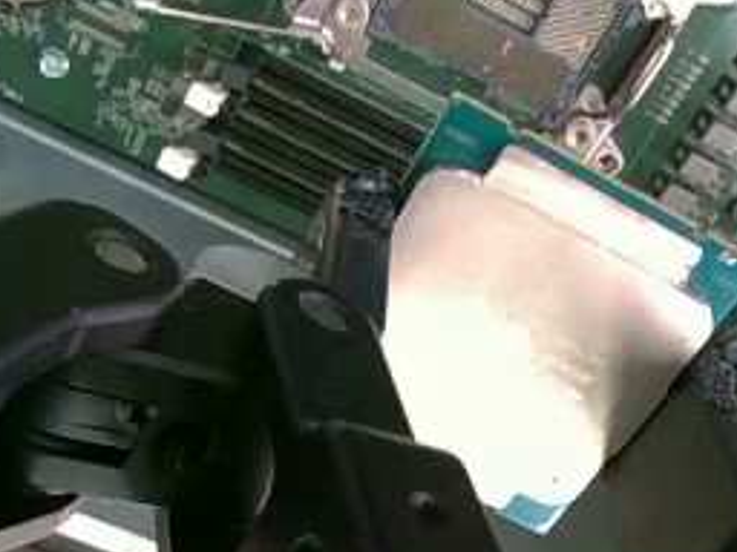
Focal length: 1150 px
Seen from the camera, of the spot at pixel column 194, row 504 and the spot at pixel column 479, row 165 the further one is the spot at pixel column 479, row 165.
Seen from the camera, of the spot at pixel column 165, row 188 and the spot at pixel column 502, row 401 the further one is the spot at pixel column 165, row 188.
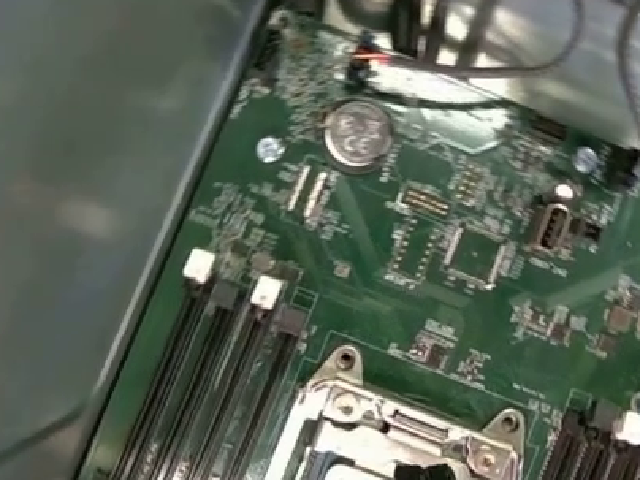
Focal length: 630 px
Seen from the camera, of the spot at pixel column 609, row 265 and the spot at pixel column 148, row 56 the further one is the spot at pixel column 609, row 265.
